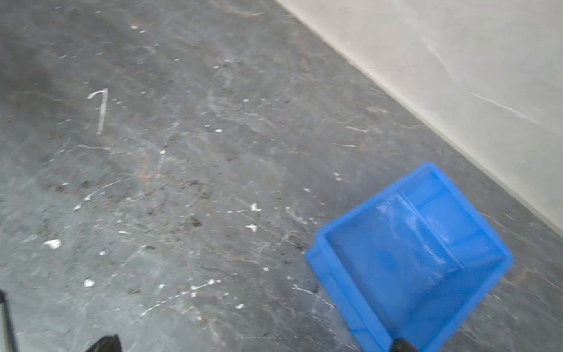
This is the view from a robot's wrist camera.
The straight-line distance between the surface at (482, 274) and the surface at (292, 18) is 47.2 centimetres.
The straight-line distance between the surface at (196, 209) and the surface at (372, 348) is 21.8 centimetres.
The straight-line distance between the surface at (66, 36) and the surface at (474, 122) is 61.6 centimetres.
